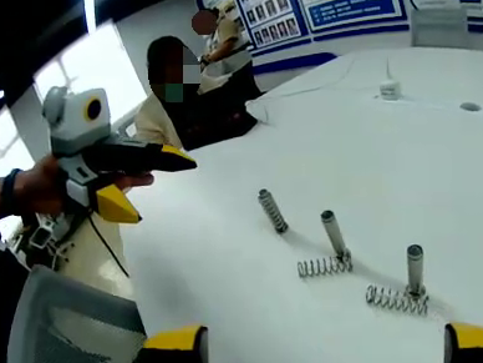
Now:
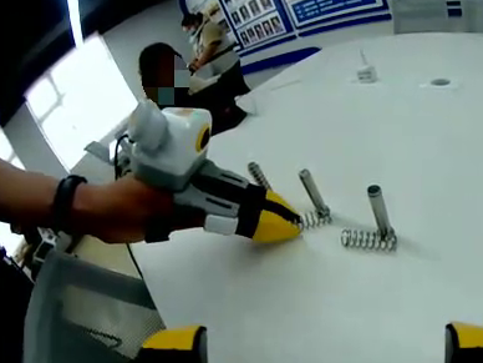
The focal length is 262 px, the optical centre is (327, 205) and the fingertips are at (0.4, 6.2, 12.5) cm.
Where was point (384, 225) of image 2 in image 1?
[416, 285]
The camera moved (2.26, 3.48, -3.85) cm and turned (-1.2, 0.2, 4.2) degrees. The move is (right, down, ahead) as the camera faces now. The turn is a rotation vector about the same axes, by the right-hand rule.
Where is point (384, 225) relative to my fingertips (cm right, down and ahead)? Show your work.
Match in image 1: (416, 285)
Lens distortion: too large to triangulate
Estimated depth: about 22.9 cm
Right of the camera = (x - centre x) * depth / focal length = (384 - 327) * 22.9 / 262 = 5.0 cm
Down from the camera = (y - centre y) * depth / focal length = (225 - 205) * 22.9 / 262 = 1.7 cm
Offset = (right, down, depth) - fingertips = (5.0, 1.7, 22.9) - (0.4, 6.2, 12.5) = (4.6, -4.5, 10.4) cm
Is that point where the fingertips would close? no
